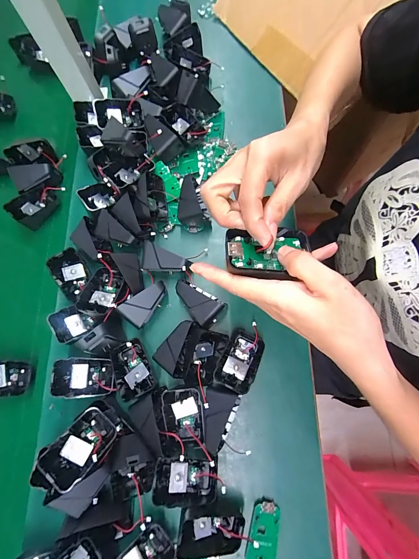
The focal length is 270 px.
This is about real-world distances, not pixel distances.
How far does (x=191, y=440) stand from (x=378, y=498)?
757 millimetres

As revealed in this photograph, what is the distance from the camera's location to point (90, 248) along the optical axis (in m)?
0.377

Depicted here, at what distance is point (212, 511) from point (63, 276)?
0.335 meters

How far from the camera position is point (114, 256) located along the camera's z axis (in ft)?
1.156

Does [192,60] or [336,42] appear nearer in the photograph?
[336,42]

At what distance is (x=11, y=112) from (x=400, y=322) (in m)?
0.689

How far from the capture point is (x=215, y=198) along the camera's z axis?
0.211m

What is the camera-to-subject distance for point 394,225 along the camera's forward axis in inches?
9.88

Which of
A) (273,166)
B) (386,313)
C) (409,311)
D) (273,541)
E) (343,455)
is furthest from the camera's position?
(343,455)

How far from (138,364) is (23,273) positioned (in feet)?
0.829

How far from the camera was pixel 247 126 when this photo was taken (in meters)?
0.449

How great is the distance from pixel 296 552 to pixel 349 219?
374mm

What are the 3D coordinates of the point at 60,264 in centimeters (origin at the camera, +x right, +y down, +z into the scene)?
(-20.4, -2.0, 37.1)

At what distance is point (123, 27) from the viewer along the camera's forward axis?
47.2cm

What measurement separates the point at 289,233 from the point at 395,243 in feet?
0.357

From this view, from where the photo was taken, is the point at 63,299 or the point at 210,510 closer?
the point at 210,510

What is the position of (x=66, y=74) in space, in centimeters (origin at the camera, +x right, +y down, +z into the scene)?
(-21.2, -30.4, 40.0)

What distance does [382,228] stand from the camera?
0.259 m

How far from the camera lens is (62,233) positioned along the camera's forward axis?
43.9 centimetres

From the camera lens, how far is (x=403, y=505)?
28.93 inches

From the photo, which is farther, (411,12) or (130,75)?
(130,75)

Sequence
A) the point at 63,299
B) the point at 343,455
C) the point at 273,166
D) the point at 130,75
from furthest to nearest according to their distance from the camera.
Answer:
the point at 343,455
the point at 130,75
the point at 63,299
the point at 273,166

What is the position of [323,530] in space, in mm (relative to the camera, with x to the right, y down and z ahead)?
(122, 268, 289)
